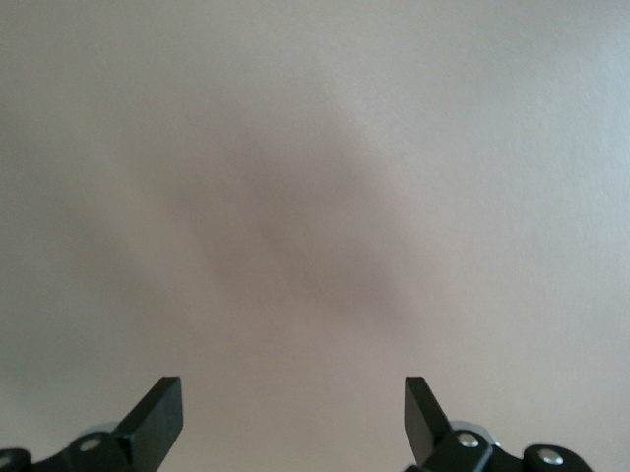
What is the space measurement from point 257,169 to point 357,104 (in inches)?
2.51

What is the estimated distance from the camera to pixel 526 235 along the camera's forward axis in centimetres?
21.4

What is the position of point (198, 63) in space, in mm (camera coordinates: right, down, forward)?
(-62, -92, 197)

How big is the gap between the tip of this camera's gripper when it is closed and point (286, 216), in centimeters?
9.2

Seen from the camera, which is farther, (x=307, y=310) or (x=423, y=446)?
(x=307, y=310)

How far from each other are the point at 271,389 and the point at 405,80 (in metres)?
0.20

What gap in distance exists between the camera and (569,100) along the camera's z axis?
0.636 ft

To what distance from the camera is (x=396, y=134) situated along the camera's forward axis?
0.20m

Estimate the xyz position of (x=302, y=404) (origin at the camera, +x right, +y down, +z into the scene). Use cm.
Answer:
(-1.0, 10.8, 25.0)

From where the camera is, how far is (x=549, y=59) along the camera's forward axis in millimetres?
189

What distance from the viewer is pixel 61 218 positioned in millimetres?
223

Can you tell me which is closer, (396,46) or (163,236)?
(396,46)

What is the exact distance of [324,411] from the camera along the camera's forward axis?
0.824 ft

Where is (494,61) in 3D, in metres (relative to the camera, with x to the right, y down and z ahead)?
(0.089, -0.090, 0.191)

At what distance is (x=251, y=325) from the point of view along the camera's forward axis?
236 mm

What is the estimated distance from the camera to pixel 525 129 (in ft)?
0.65

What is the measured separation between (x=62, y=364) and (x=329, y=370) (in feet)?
0.58

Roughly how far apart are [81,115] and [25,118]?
0.105 ft

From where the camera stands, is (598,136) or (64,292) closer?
(598,136)

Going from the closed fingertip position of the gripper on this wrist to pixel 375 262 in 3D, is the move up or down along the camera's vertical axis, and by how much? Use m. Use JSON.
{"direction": "up", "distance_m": 0.050}

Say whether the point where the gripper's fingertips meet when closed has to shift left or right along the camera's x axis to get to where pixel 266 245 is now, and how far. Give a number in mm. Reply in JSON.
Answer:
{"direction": "left", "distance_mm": 20}

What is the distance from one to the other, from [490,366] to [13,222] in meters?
0.30

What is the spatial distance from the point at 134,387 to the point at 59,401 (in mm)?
55

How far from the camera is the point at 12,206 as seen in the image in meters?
0.22

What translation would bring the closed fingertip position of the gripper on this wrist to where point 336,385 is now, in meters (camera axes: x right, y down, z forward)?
(0.022, 0.032, 0.081)

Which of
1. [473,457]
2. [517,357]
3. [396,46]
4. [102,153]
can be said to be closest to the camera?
[473,457]

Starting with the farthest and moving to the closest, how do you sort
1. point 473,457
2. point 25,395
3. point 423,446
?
point 25,395 → point 423,446 → point 473,457
